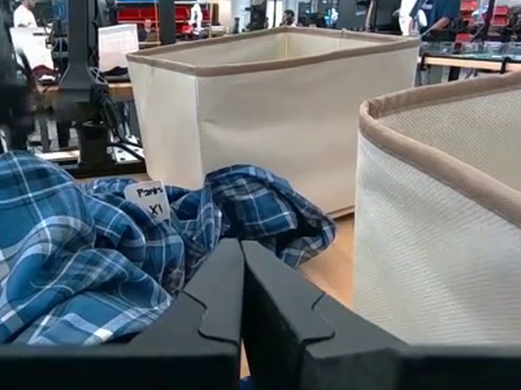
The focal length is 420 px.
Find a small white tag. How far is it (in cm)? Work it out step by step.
Location: (144, 194)
Edges: (133, 201), (168, 201)
Apparent size = 168 - 133 = 35 px
Physical size ≈ 2.9 cm
Depth = focal length · physical size / apparent size = 420 · 2.9 / 35 = 34.8 cm
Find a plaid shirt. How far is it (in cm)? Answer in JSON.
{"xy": [0, 256], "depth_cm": 20.5}
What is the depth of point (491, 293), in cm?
14.4
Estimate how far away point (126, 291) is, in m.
0.24
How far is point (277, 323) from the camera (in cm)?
7.1
